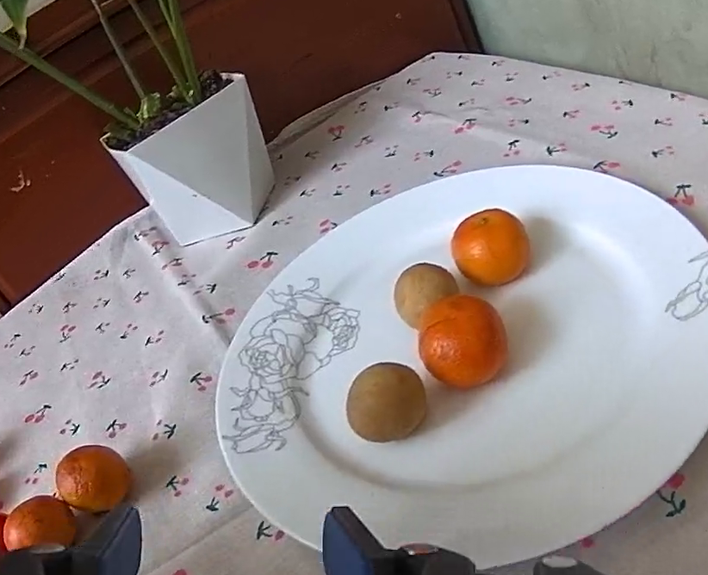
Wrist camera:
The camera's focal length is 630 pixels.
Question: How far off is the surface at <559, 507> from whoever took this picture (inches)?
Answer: About 6.7 in.

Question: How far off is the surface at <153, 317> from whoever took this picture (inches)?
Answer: About 14.0 in.

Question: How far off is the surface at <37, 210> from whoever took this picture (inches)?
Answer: About 16.5 in.

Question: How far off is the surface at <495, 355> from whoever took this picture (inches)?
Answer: About 8.5 in.

